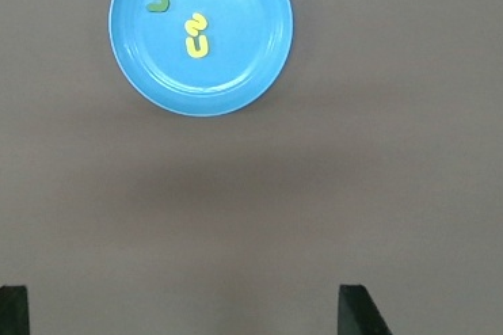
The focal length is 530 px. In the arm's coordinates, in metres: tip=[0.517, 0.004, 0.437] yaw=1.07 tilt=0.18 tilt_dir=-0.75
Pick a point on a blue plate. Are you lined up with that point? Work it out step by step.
Blue plate: pixel (201, 14)
Spot straight below the gripper: (225, 53)
Error right in the picture ≈ -0.026 m
Error up in the picture ≈ 0.044 m
Picture right, in the arm's axes = (cos(yaw), sin(yaw)) = (cos(1.07), sin(1.07)) = (0.480, 0.877)
Picture up, in the arm's axes = (-sin(yaw), cos(yaw)) = (-0.877, 0.480)
Move = error right × picture right + error up × picture up = -0.026 × (0.480, 0.877) + 0.044 × (-0.877, 0.480) = (-0.051, -0.002) m
Target = tip + move = (0.517, 0.004) + (-0.051, -0.002) = (0.466, 0.002) m
Length of the move = √((-0.051)² + (-0.002)²) = 0.051 m
Lined up (within 0.02 m)? 0.051 ≥ 0.02, so no
